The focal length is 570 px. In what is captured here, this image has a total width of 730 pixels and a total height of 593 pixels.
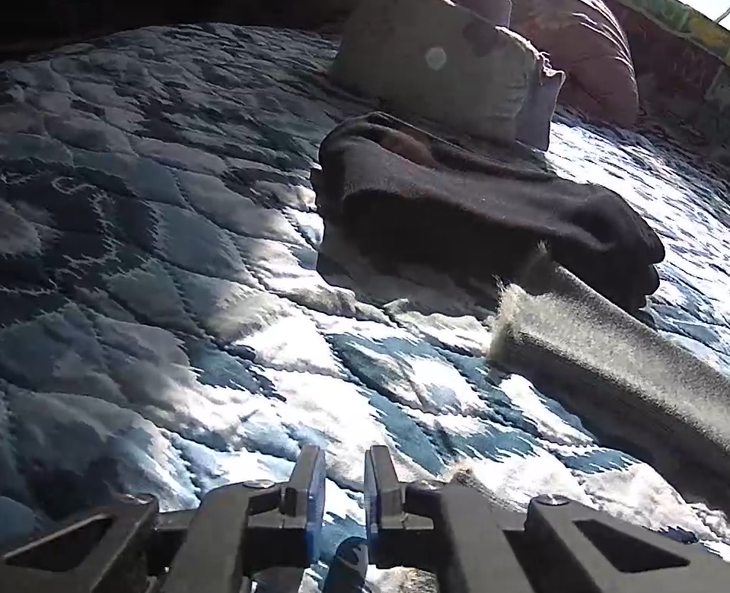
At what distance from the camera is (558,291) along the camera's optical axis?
11.94 inches

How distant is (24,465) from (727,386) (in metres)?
0.348

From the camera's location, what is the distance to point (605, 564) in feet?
0.227

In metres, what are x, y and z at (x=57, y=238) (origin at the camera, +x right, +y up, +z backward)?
(-0.132, 0.027, -0.219)

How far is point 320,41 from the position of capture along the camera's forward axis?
0.844 m

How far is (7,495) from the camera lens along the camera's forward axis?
0.128 meters

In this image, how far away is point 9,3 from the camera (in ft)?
2.548

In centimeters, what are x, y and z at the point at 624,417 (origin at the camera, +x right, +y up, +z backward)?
(12.3, -5.6, -24.3)

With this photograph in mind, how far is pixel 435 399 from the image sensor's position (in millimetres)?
219

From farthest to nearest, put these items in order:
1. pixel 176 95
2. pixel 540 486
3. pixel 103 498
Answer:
pixel 176 95 > pixel 540 486 > pixel 103 498

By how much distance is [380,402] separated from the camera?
0.684ft

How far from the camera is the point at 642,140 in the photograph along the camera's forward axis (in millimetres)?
1134

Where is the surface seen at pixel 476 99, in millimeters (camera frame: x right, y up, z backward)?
(121, 216, -587)

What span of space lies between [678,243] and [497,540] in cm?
56.8

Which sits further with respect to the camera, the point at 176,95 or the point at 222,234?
the point at 176,95

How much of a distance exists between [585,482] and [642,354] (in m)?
0.112

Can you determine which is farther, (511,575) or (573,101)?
(573,101)

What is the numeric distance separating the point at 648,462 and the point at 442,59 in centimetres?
48.1

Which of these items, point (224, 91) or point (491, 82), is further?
point (491, 82)

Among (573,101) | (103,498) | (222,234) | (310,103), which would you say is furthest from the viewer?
(573,101)

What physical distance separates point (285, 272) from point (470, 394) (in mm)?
100

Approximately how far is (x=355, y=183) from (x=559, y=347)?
0.430 feet

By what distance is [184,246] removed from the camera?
0.247 metres
